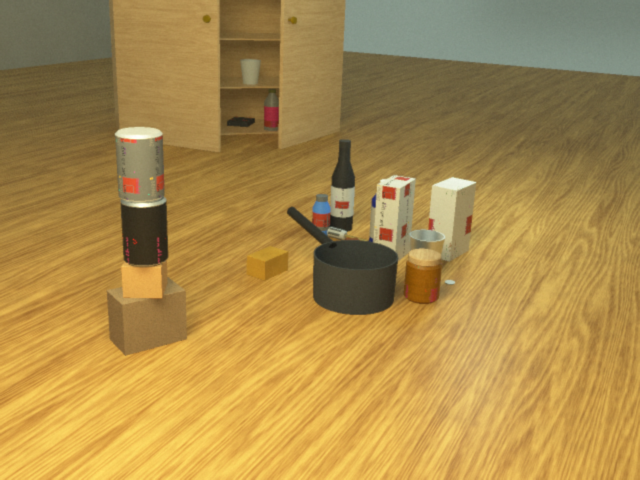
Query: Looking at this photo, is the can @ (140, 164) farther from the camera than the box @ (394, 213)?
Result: No.
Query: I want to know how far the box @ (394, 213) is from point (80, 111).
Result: Approx. 2.14 m.
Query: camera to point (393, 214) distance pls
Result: Approx. 1.67 m.
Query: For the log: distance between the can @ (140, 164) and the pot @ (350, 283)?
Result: Approx. 0.47 m.
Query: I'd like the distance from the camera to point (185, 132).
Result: Approx. 2.71 m.
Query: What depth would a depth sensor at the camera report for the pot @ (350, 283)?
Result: Approx. 1.43 m.
